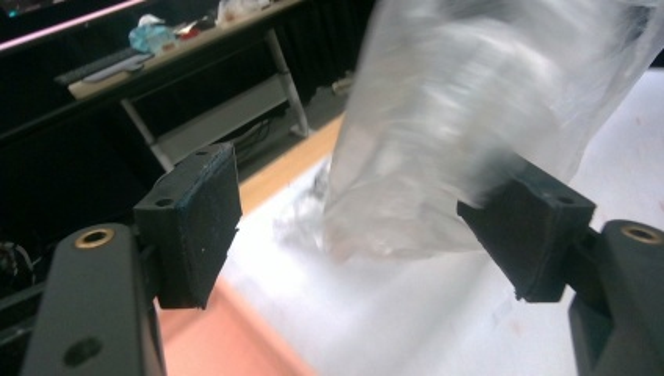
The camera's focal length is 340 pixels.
Query: What is the distance between the camera and the bag at (461, 133)? A rough figure will do.
Result: 9 cm.
Query: For this image, is the camera closer to point (303, 49) or not, when compared with point (213, 180)? Reply YES or NO.
Result: NO.
Query: Please tell me the depth of point (342, 332) as seen from the camera. A rough figure will do.
Result: 27 cm.
Query: What's the 3D distance the bag at (461, 133) to point (342, 332)? A rough figure will do.
Result: 22 cm.
Query: Order point (227, 88) and point (566, 271) by distance to the camera: which is closest?
Result: Point (566, 271).
Query: Would you say point (469, 127) sits under 20 cm away from the camera? Reply YES or NO.
Result: YES.
Query: Estimate the distance that separates point (303, 49) and point (50, 58). A rough figure will do.
Result: 131 cm.
